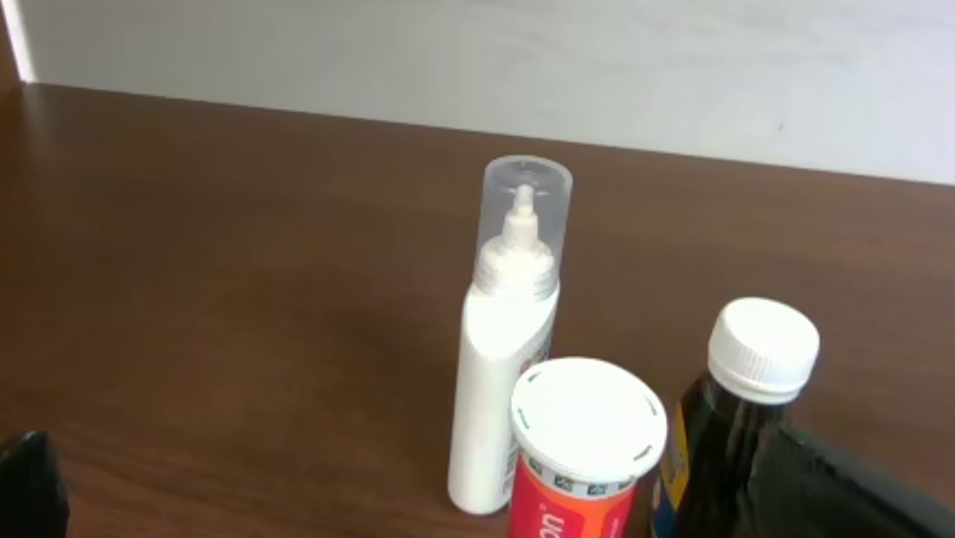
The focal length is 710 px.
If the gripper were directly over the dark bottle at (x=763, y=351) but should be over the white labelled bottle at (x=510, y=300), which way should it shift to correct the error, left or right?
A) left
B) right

A) left

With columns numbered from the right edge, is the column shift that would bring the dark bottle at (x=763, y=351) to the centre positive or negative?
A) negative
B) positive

B) positive

